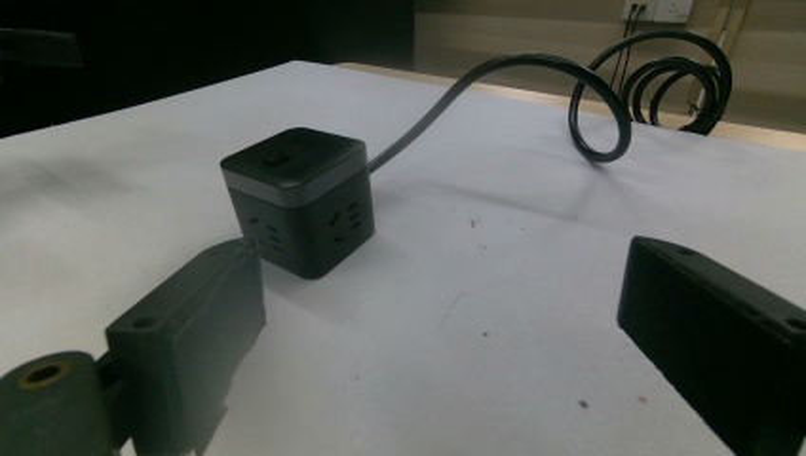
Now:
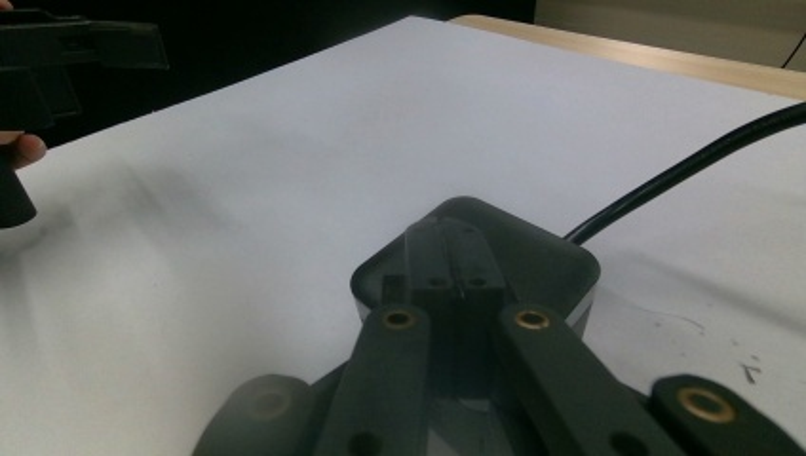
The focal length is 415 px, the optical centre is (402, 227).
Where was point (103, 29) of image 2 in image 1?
[24, 33]
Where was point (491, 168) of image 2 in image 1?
hidden
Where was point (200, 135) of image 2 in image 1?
[103, 138]
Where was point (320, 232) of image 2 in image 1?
[208, 187]
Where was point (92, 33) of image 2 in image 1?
[13, 35]
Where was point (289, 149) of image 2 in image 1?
[185, 143]
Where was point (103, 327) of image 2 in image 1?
[18, 252]
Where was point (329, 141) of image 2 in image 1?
[220, 137]
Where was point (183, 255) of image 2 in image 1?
[91, 208]
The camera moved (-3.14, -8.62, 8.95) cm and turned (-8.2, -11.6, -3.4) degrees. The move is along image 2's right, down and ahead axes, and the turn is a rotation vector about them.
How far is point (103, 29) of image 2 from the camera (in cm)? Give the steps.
In image 1: (24, 33)
Lens distortion: small
With the camera's turn undone = (24, 33) rotated by (8.2, 11.6, 3.4) degrees = (146, -28)
Shift in y = -28 - 29 = -57 px
Pixels from centre = -28 - 227 = -255 px
Depth = (focal length · move down - pixels from centre · move ahead) / shift = (415 · (-8.62) - (-255) · 8.95) / (-57) = (-3577.3 - (-2282.25)) / (-57) = -1295.05 / (-57) = 22.7 cm
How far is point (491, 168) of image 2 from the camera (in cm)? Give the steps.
In image 1: hidden, so can't triangulate
Depth by eye ≈ 26.5 cm
